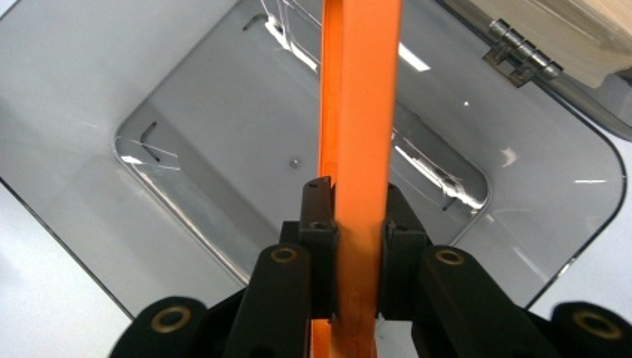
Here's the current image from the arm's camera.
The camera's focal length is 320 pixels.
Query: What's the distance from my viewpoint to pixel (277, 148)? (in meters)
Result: It's about 0.222 meters away.
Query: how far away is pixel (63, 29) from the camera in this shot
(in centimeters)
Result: Pixel (63, 29) sits about 24.0 centimeters away.
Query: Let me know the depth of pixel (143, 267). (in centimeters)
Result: I'd estimate 22.3 centimeters.
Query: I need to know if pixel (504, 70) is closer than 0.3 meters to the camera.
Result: yes
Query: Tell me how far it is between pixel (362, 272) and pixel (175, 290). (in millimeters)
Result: Looks like 186 millimeters.
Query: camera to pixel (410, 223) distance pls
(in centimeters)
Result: 7.7 centimeters, roughly.
